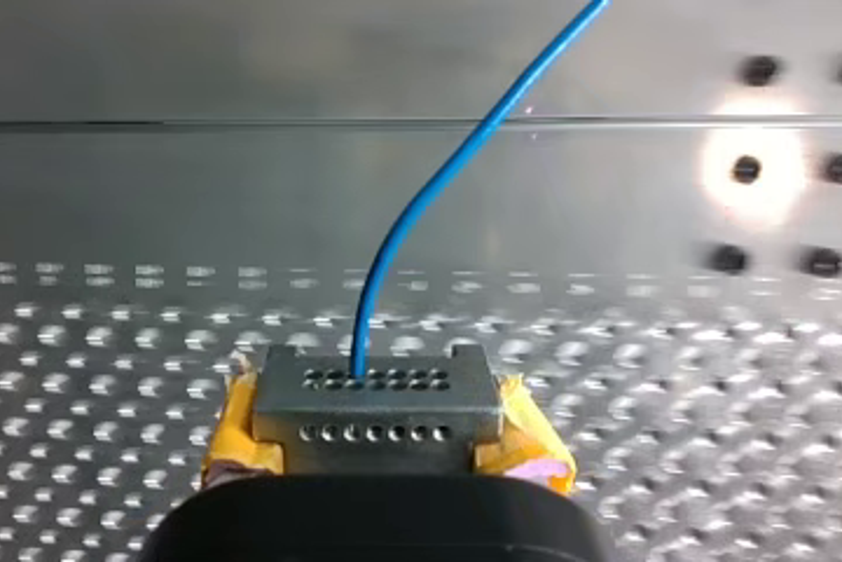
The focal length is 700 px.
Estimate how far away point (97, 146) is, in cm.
25.8
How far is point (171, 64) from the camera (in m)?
0.247
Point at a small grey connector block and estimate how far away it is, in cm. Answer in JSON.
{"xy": [398, 422], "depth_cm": 11.6}
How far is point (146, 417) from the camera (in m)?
0.282
